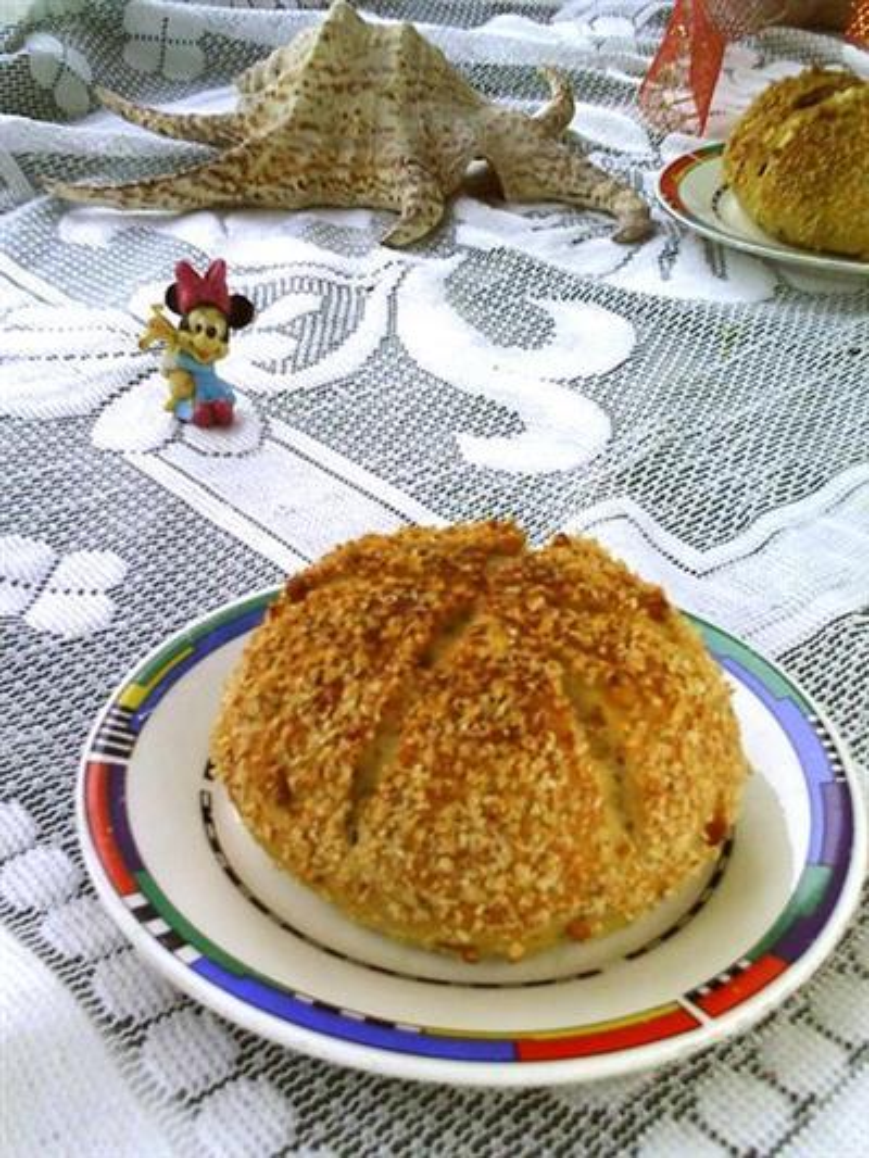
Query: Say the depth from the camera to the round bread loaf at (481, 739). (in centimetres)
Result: 49.6
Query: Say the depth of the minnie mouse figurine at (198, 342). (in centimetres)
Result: 71.8
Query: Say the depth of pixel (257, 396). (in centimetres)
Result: 74.5
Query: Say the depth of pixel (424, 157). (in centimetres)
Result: 89.2
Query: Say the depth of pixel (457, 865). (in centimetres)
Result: 49.3
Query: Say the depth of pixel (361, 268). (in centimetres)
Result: 83.4
